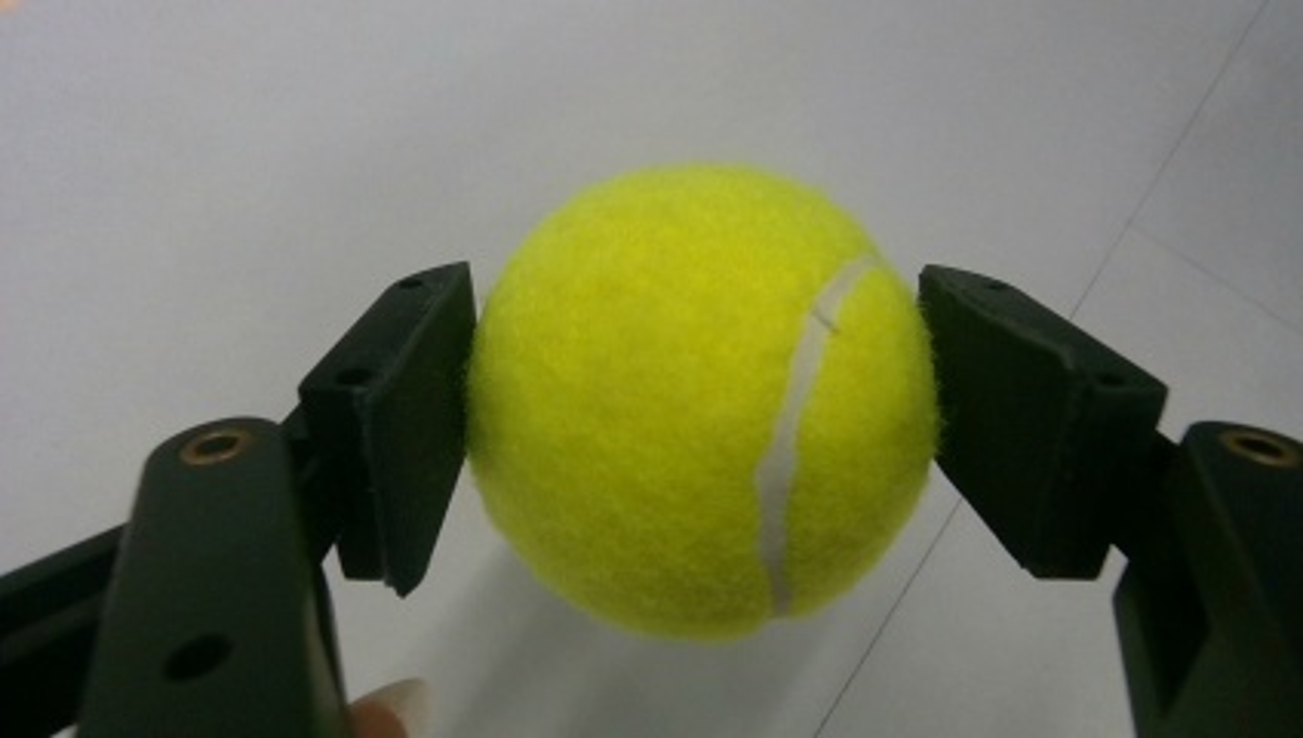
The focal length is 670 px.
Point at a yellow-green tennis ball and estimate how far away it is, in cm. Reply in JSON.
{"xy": [702, 392], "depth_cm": 8.0}
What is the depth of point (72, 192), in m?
0.176
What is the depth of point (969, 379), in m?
0.096
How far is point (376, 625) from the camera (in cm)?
14.1
